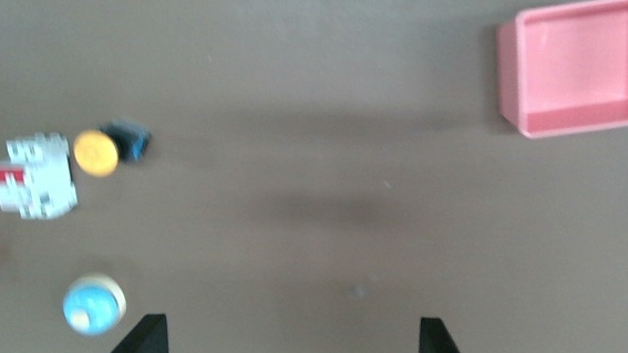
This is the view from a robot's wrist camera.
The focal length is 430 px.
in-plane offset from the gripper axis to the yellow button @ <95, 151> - left 20 centimetres and up 5 centimetres
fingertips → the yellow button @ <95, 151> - 31 centimetres
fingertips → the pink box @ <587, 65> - 42 centimetres
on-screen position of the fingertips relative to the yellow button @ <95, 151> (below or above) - below
